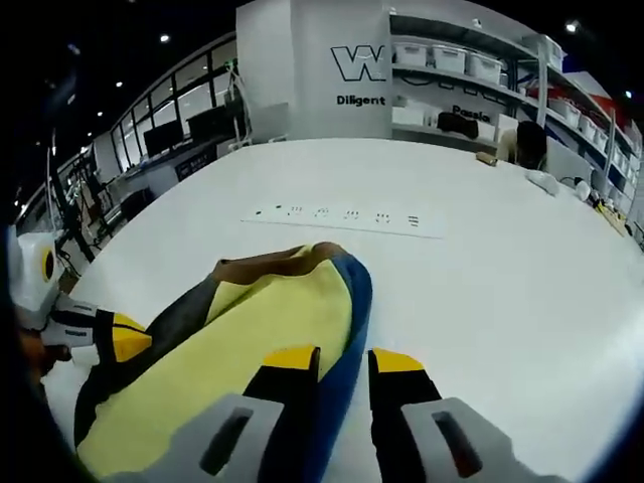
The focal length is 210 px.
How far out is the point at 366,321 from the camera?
15.0 cm

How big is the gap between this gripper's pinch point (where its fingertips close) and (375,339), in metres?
0.033

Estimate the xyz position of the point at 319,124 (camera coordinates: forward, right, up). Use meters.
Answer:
(2.095, -0.170, 1.456)

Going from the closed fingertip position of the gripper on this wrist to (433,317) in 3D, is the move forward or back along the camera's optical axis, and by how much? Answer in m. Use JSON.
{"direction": "forward", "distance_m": 0.032}

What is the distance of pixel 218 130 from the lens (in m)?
2.034

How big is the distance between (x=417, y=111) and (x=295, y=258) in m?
1.790

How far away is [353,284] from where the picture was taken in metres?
0.170

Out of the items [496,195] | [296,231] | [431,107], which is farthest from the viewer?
[431,107]

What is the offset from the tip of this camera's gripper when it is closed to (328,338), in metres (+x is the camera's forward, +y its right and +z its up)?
(0.007, -0.015, -0.002)

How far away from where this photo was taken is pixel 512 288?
0.549 ft

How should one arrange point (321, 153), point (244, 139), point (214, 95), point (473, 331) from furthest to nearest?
point (214, 95) → point (244, 139) → point (321, 153) → point (473, 331)

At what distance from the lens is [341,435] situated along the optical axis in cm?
9.7

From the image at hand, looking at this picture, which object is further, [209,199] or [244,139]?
[244,139]

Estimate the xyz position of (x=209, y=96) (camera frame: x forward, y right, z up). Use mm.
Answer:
(2300, -2032, 2553)

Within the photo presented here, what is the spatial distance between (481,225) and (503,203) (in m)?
0.142

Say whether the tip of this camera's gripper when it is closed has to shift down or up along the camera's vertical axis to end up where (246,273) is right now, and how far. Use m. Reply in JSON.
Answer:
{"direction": "up", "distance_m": 0.036}

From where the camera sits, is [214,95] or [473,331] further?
[214,95]

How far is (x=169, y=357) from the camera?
0.117 meters

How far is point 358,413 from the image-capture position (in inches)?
4.27

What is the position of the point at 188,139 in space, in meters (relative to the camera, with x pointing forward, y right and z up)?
(2.295, -2.190, 1.702)

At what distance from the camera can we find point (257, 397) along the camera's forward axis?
6.0cm

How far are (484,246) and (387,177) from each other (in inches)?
9.35

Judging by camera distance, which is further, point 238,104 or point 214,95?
point 214,95

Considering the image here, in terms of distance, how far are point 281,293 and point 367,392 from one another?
10.3 cm

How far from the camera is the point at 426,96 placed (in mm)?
1633

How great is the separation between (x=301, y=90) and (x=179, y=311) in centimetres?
243.8

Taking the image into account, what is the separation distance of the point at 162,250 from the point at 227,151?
84.52 inches
